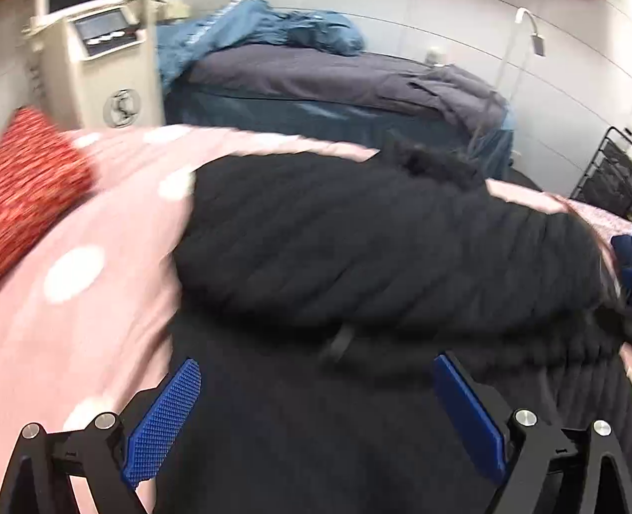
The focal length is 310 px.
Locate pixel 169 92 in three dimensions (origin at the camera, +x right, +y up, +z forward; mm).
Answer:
(-649, 738, 1107)

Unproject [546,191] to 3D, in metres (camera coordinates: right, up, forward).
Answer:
(1.180, 0.349, 1.221)

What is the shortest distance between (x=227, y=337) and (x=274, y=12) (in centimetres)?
178.3

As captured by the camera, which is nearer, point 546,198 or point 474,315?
point 474,315

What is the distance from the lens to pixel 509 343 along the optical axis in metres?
0.211

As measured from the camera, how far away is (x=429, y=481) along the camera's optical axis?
5.47 inches

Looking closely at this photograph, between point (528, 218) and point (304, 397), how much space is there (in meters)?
0.255

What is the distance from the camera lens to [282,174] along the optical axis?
254mm

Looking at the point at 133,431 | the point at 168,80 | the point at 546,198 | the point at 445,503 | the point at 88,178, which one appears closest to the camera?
the point at 133,431

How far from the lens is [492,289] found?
8.16 inches

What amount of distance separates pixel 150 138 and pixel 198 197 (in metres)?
0.346

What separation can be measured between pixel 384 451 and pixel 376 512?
1.58 inches

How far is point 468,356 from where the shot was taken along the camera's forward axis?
0.202 metres

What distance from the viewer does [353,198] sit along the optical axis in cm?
23.6

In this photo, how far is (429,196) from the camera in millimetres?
254

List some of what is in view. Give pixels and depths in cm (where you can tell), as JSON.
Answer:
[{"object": "black quilted jacket", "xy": [369, 273], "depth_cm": 20.7}, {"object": "black rack", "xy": [618, 178]}, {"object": "pink polka-dot bed cover", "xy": [69, 293], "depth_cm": 23.7}, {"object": "screen", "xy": [102, 22]}]

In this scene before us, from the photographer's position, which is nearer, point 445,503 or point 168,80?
point 445,503

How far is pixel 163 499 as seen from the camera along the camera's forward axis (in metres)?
0.126
